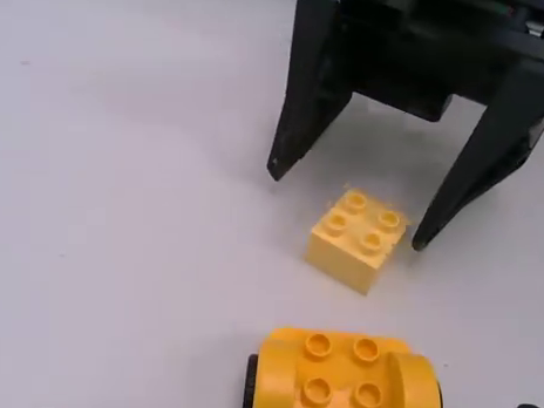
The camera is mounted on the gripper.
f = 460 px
distant one of the dark wheel at pixel [249, 388], the pale yellow plastic block at pixel [353, 239] ... the pale yellow plastic block
the pale yellow plastic block at pixel [353, 239] width, estimated ... 0.031 metres
